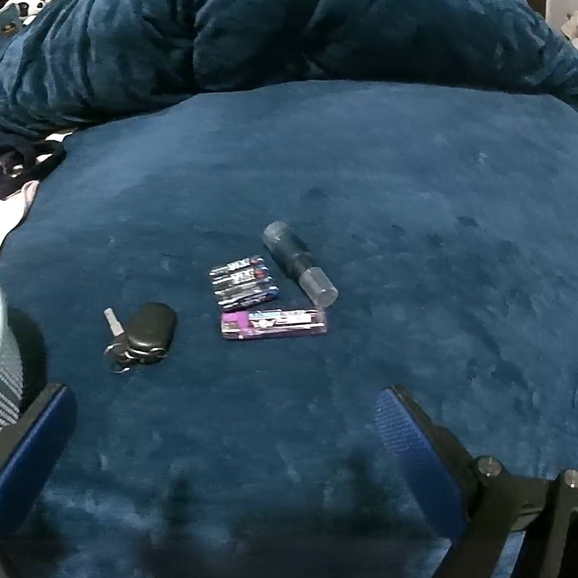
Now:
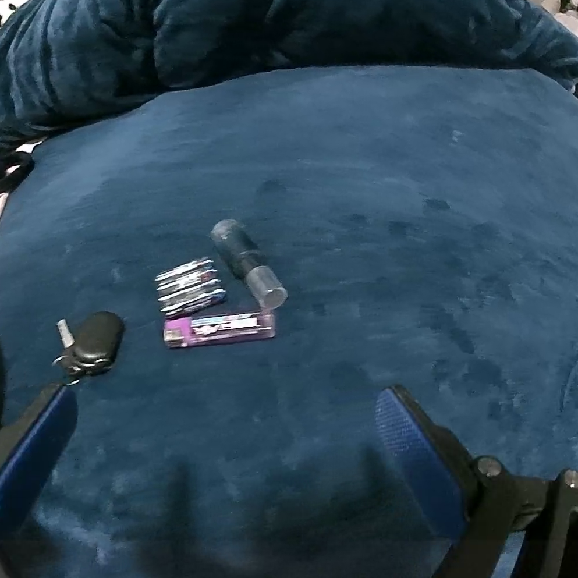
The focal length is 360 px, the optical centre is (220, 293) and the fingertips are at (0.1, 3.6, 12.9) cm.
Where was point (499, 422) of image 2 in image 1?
[522, 416]
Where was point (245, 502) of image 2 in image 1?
[304, 483]
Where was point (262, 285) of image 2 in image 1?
[315, 285]
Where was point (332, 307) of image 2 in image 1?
[377, 308]
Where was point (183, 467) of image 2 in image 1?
[243, 452]
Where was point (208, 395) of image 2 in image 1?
[265, 385]
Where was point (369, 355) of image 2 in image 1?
[411, 353]
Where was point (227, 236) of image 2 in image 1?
[280, 237]
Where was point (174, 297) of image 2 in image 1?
[230, 292]
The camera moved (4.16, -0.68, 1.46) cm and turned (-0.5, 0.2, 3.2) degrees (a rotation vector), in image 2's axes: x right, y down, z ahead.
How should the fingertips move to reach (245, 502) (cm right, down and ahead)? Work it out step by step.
Same point in image 1: (304, 483)
Lens distortion: too large to triangulate
Estimated depth ≈ 17.9 cm
Right of the camera ≈ 1.4 cm
Down from the camera ≈ 11.8 cm
Offset = (right, down, depth) − fingertips = (1.4, 11.8, 17.9) − (0.1, 3.6, 12.9) = (1.3, 8.2, 5.0) cm
Between the fingers? no
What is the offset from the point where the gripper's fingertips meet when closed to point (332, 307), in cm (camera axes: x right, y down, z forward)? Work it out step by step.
Same point in image 1: (377, 308)
Lens distortion: too large to triangulate
Estimated depth ≈ 24.1 cm
Right of the camera ≈ 7.8 cm
Down from the camera ≈ 0.9 cm
Offset = (right, down, depth) − fingertips = (7.8, 0.9, 24.1) − (0.1, 3.6, 12.9) = (7.7, -2.7, 11.2) cm
Between the fingers? no
